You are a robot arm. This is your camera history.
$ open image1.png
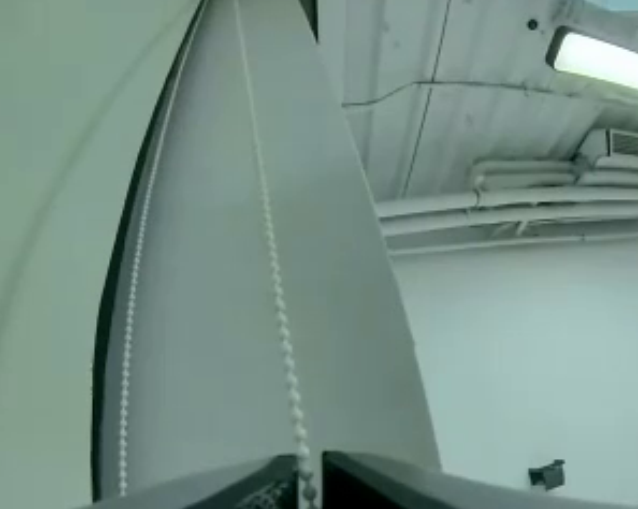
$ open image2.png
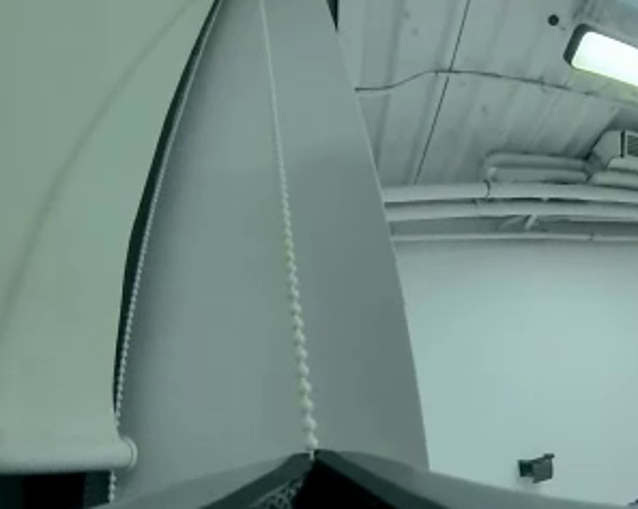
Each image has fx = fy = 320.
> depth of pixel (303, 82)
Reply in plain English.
Its depth is about 0.41 meters.
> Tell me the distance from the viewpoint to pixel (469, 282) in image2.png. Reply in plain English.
1.89 meters or so.
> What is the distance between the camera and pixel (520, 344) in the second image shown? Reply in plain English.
Depth: 1.69 meters.
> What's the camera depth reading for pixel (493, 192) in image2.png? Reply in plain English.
That's 1.64 meters.
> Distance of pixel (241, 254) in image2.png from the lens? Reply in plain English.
That's 0.27 meters.
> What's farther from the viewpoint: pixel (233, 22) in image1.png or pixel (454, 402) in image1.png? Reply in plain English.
Pixel (454, 402) in image1.png sits farther back.
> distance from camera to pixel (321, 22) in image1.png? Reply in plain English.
Around 1.08 meters.
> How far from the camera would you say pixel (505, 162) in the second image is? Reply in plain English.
Around 1.81 meters.
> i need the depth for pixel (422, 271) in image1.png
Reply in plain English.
Close to 1.94 meters.
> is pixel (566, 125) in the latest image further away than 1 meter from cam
Yes
